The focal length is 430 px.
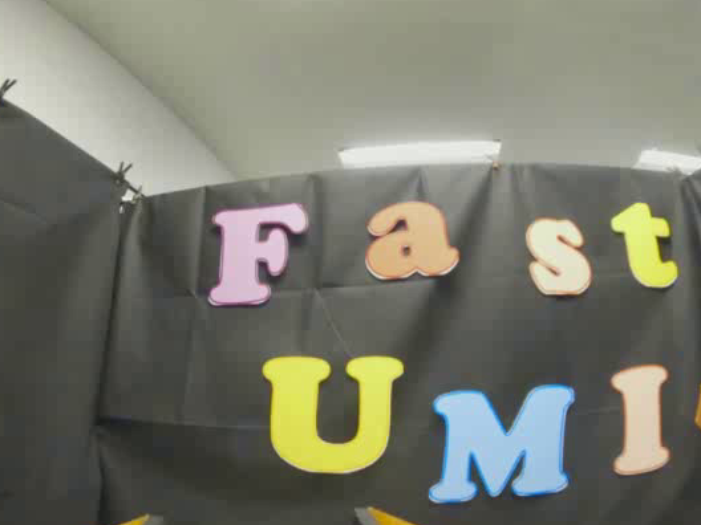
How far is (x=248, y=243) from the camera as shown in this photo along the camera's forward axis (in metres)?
1.368

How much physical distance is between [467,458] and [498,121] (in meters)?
2.382

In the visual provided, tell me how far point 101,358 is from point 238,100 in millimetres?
2191

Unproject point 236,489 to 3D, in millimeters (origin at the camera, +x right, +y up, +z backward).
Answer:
(-293, -715, -988)

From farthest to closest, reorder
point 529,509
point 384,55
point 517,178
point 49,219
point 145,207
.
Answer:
point 384,55, point 145,207, point 517,178, point 49,219, point 529,509

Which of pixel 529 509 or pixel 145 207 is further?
pixel 145 207

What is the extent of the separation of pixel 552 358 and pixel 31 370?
1.450m

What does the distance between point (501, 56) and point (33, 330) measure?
103.19 inches

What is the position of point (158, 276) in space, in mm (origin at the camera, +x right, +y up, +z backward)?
(-655, -41, -1355)

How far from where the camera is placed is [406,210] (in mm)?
1341

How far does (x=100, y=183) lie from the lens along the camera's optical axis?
1.384 metres

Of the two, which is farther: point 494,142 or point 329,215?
point 494,142

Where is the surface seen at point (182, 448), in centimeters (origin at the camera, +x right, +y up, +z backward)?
(-47.6, -61.4, -105.2)

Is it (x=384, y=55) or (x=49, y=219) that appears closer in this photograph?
(x=49, y=219)

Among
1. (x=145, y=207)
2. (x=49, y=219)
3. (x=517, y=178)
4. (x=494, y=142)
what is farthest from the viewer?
(x=494, y=142)

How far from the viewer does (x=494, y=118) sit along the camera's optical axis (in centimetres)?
255.6

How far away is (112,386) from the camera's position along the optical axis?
1162 millimetres

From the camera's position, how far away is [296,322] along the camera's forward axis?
1.214 meters

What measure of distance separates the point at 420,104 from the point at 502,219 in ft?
5.312

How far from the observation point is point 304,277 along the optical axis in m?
1.280

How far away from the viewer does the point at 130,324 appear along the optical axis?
50.22 inches

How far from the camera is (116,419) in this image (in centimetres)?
110.4

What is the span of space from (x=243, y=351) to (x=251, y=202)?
0.605 meters
